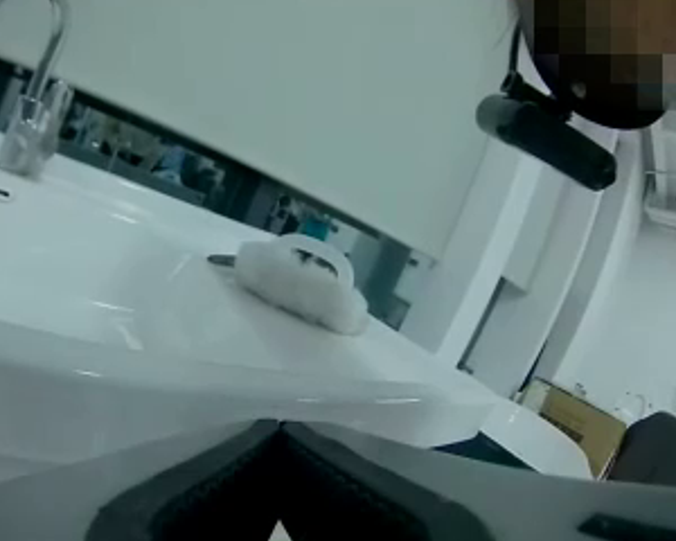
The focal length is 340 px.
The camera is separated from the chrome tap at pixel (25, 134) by 31 centimetres.
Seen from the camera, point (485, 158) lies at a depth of 126 centimetres.
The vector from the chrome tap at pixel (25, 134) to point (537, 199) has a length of 209 centimetres.
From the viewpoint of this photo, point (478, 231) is 124 centimetres away.
